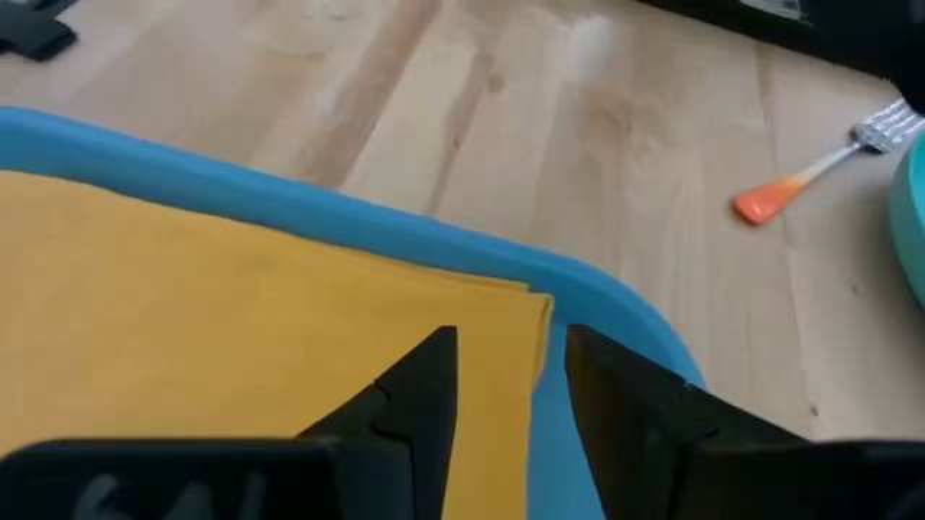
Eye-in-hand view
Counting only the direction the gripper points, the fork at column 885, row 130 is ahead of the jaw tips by 24.3 cm.
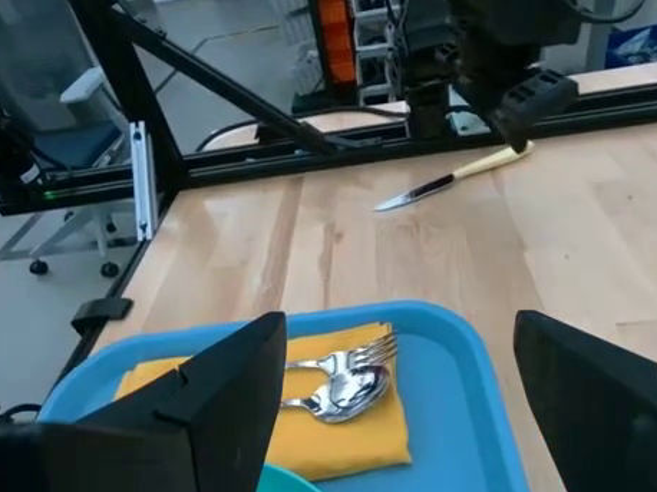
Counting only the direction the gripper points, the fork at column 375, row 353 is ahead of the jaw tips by 20.9 cm.
